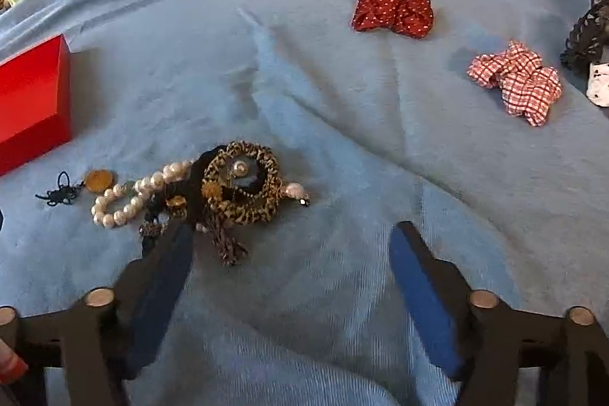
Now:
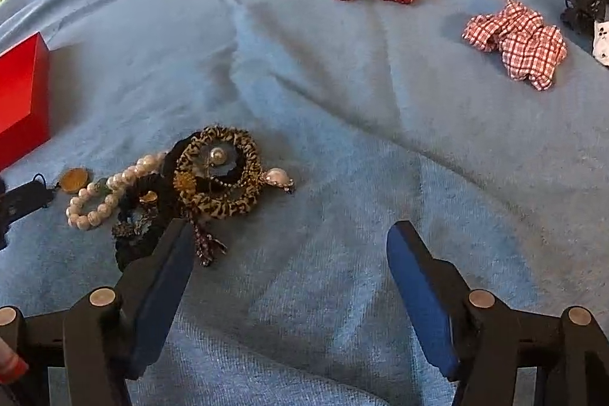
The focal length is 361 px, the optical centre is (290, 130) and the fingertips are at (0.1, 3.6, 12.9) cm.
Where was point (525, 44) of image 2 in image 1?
[523, 84]
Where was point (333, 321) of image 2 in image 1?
[340, 317]
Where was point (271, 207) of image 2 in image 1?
[288, 217]
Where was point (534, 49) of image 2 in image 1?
[531, 89]
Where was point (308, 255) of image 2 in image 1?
[320, 259]
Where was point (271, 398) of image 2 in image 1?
[283, 382]
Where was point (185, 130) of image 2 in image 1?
[209, 141]
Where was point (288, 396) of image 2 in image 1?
[299, 382]
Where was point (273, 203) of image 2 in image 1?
[290, 213]
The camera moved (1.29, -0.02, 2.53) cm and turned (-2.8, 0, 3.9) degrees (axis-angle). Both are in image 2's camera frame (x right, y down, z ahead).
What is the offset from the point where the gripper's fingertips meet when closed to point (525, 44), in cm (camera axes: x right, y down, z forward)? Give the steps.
Same point in image 1: (523, 84)
Lens distortion: too large to triangulate
Depth ≈ 21.9 cm
Right of the camera ≈ 17.3 cm
Down from the camera ≈ -6.3 cm
From the fingertips = (right, down, depth) - fingertips = (17.3, -6.3, 21.9) - (0.1, 3.6, 12.9) = (17.2, -9.9, 9.0) cm
Between the fingers? no
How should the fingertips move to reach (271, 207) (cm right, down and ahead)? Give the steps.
Same point in image 1: (288, 217)
Lens distortion: small
Without the rotation = (288, 217) rotated by (2.8, 0, -3.9) degrees = (293, 198)
Shift in x = 293 - 271 = 22 px
Pixels from centre = 293 - 290 = 3 px
Depth = (focal length * move right - pixels from centre * move ahead) / shift = (361 * 1.29 - 3 * 2.53) / 22 = (465.69 - 7.59) / 22 = 458.1 / 22 = 20.8 cm
Right of the camera = (x - centre x) * depth / focal length = (271 - 290) * 20.8 / 361 = -1.1 cm
Down from the camera = (y - centre y) * depth / focal length = (207 - 130) * 20.8 / 361 = 4.4 cm
From the fingertips = (right, down, depth) - fingertips = (-1.1, 4.4, 20.8) - (0.1, 3.6, 12.9) = (-1.2, 0.8, 7.9) cm
Between the fingers? no
